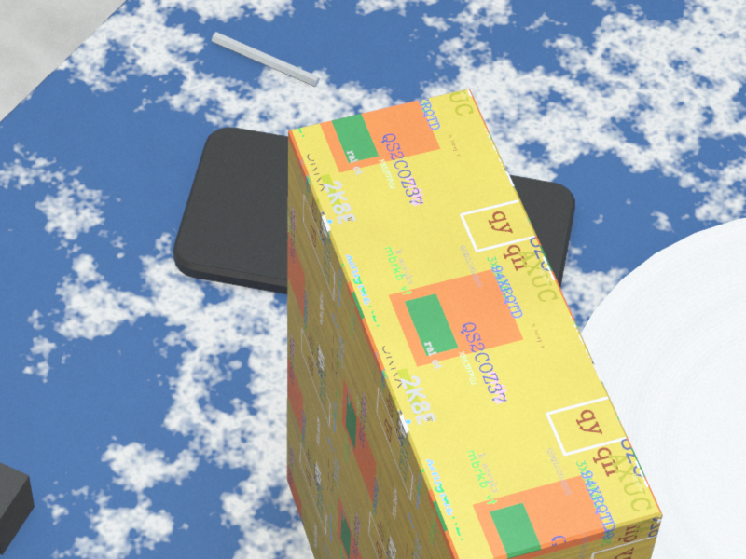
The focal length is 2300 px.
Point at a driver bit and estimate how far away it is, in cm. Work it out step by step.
Pixel: (266, 59)
Opposite edges: (212, 36), (318, 82)
Size in the image = sqrt((318 - 212)**2 + (82 - 36)**2) = 116 px
True size ~ 4.9 cm
Depth = focal length * true size / size in the image = 2300 * 4.9 / 116 = 97.2 cm
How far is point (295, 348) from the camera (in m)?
0.736
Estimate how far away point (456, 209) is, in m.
0.643
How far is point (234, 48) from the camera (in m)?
0.932
